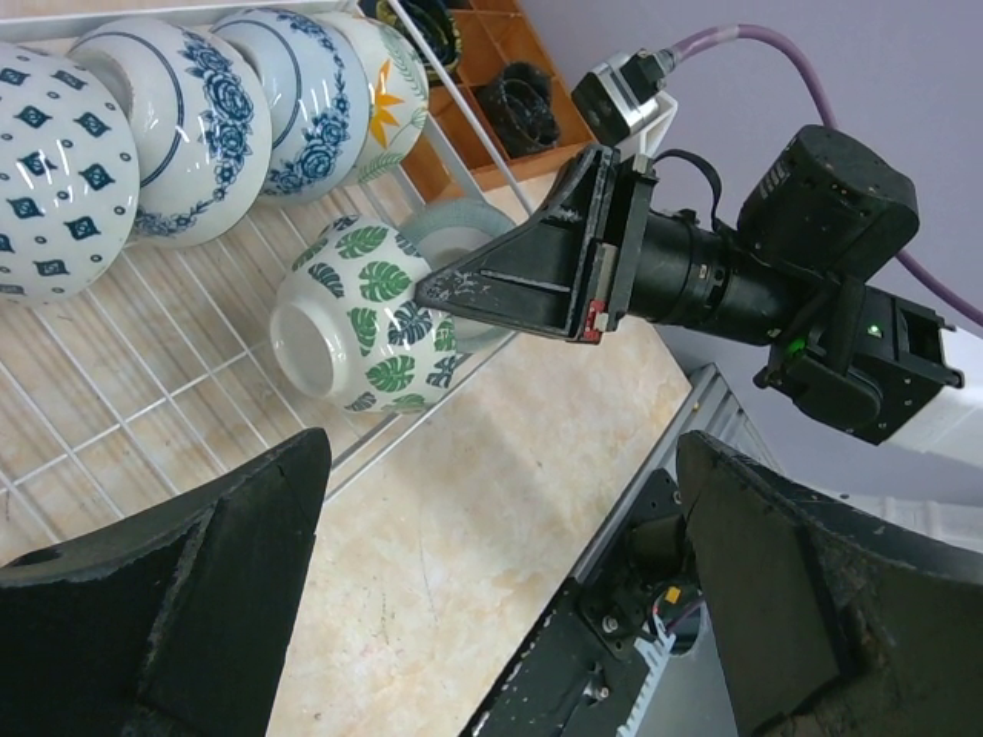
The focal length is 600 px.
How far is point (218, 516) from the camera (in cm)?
9.4
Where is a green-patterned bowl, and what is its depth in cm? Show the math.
Pixel: (354, 338)
Edges: (319, 237), (395, 411)
Span in the image = √((395 - 319)² + (411 - 237)²) = 190 px
Physical span ≈ 10.2 cm
Depth = focal length · physical span / span in the image = 600 · 10.2 / 190 = 32.2 cm
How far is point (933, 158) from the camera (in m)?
0.555
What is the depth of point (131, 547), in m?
0.079
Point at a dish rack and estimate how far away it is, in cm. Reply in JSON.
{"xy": [145, 384], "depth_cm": 35.6}
